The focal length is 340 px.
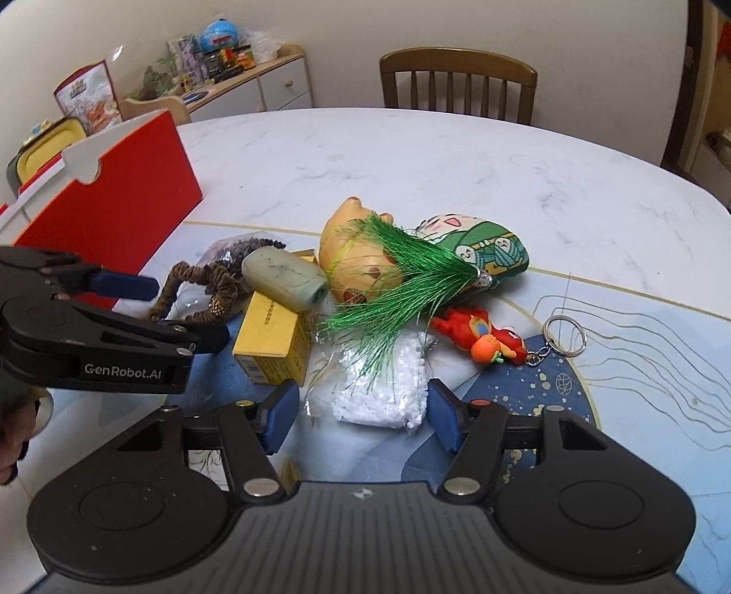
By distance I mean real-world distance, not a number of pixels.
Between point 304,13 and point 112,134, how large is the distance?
0.922 m

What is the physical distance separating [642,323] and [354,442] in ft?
0.658

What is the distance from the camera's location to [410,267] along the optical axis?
168 mm

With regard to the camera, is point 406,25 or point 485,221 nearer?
point 485,221

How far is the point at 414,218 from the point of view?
260mm

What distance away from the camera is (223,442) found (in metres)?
0.072

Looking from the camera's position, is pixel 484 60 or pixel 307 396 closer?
pixel 307 396

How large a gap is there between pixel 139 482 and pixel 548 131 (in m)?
0.510

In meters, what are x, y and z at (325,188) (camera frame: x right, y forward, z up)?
(-0.035, 0.303, 0.108)

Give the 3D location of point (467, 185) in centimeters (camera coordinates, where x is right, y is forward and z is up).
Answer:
(9.5, 28.7, 10.9)

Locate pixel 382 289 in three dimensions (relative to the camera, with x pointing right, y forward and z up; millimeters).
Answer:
(9, 165, 8)

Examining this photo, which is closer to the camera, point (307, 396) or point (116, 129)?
point (307, 396)

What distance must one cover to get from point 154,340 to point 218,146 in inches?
16.11

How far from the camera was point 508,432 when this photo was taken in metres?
0.083

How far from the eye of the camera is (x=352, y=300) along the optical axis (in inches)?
6.62

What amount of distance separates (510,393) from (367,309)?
8.5 centimetres

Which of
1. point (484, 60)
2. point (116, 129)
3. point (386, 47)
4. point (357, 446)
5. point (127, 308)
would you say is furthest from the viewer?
point (386, 47)

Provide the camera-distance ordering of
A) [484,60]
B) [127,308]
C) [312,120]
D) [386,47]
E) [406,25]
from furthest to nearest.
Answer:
[386,47] > [406,25] > [484,60] > [312,120] > [127,308]

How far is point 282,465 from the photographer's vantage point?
14.8 cm

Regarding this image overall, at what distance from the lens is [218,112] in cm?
65.8

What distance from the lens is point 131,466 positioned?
54 millimetres

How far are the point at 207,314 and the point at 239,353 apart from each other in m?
0.065

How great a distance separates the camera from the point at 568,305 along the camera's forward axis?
19.1 cm
